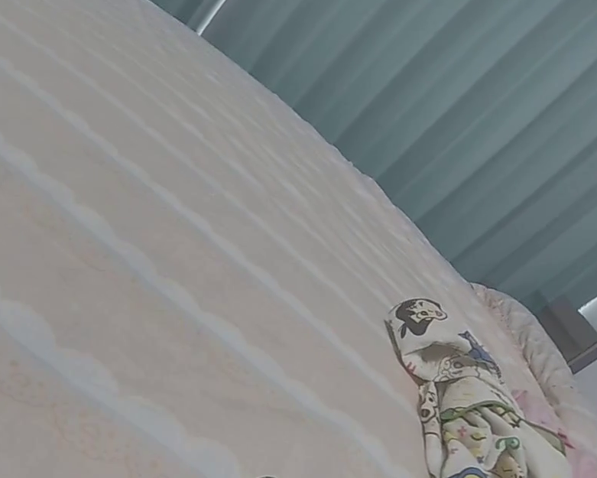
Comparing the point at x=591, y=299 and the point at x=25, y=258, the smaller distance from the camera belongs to the point at x=25, y=258.
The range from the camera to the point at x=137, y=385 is 132mm.
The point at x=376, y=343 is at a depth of 321mm.
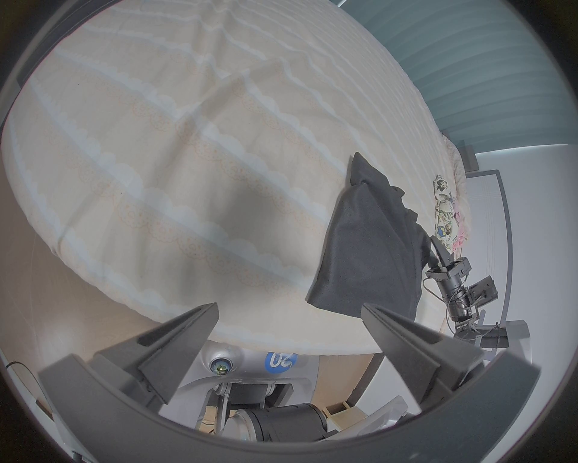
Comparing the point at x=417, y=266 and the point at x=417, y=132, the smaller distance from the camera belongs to the point at x=417, y=266.
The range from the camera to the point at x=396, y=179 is 273mm.
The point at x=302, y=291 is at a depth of 160mm.
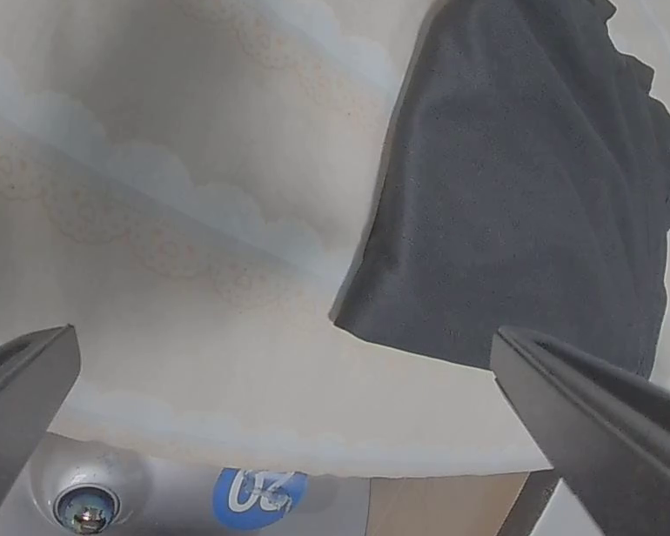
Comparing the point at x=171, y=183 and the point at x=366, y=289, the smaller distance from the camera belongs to the point at x=171, y=183.
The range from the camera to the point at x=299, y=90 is 147mm.
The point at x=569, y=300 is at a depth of 257mm.
